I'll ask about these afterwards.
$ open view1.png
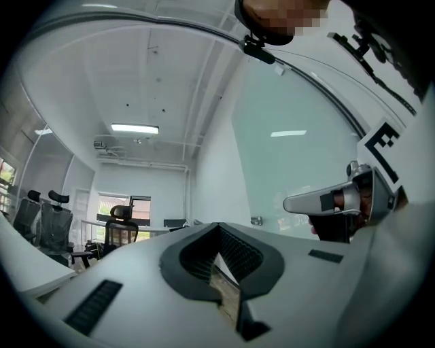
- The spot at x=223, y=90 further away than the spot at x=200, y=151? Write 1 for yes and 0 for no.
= 0
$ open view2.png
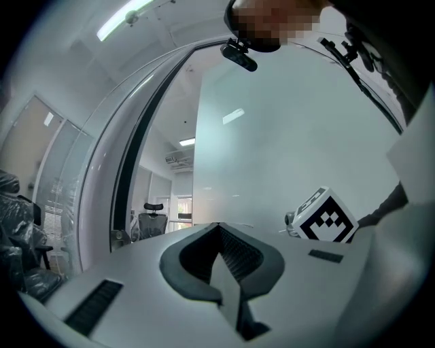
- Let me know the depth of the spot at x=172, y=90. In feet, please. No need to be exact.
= 7
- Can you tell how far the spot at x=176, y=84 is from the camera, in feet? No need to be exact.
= 6
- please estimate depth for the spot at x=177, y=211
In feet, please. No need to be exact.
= 15
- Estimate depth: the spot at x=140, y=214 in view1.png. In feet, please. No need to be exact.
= 10
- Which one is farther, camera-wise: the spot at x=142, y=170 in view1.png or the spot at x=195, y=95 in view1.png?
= spot at x=142, y=170 in view1.png
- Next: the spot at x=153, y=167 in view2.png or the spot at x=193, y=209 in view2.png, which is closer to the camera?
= spot at x=193, y=209 in view2.png
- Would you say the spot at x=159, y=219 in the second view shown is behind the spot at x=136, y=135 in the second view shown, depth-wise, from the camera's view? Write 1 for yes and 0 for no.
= 1
